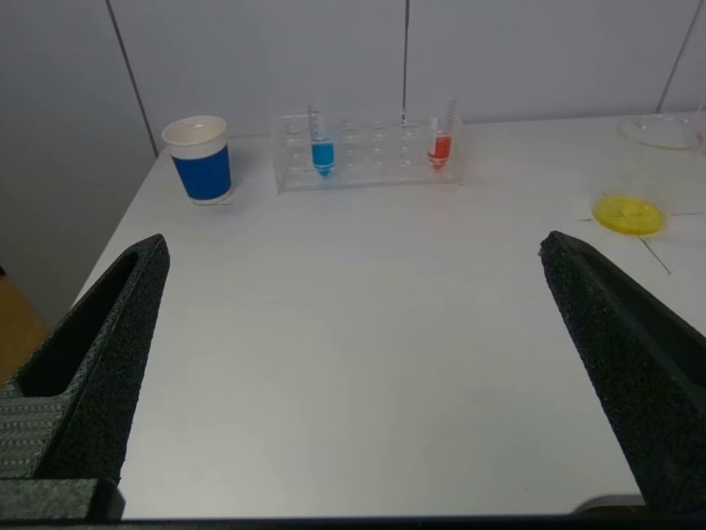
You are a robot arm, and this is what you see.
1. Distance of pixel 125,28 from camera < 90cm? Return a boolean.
True
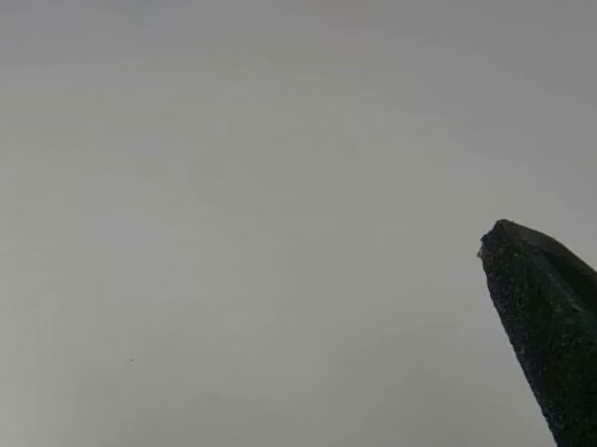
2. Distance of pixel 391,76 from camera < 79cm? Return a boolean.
True
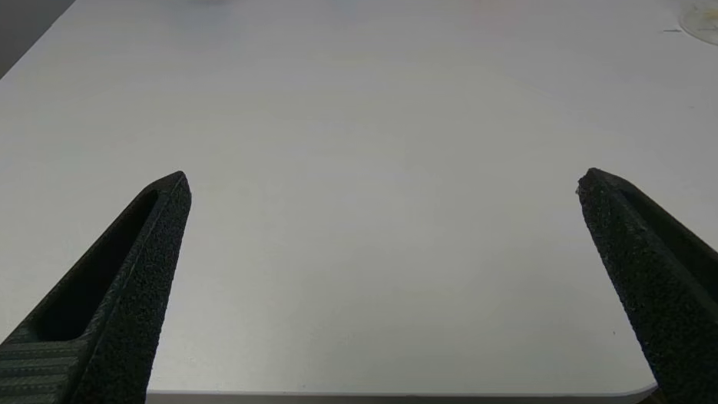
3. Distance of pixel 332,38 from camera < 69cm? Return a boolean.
True
